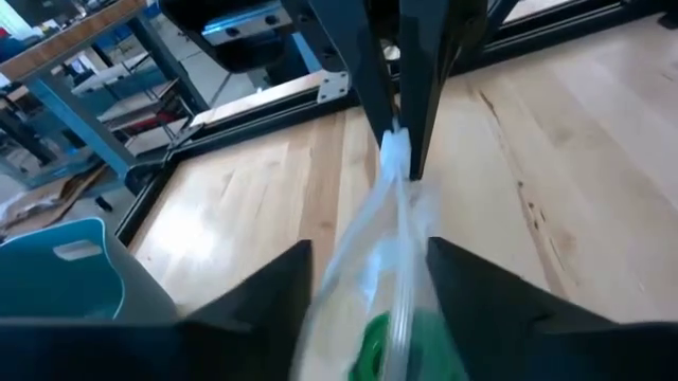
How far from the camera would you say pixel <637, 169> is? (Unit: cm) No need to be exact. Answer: 27 centimetres
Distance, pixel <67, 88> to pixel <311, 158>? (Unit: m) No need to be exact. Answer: 1.12 metres
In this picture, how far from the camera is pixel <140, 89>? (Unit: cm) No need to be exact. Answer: 163 centimetres
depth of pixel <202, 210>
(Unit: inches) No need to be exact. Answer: 19 inches
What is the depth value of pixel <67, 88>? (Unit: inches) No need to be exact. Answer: 44 inches
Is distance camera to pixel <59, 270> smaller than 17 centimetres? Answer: No
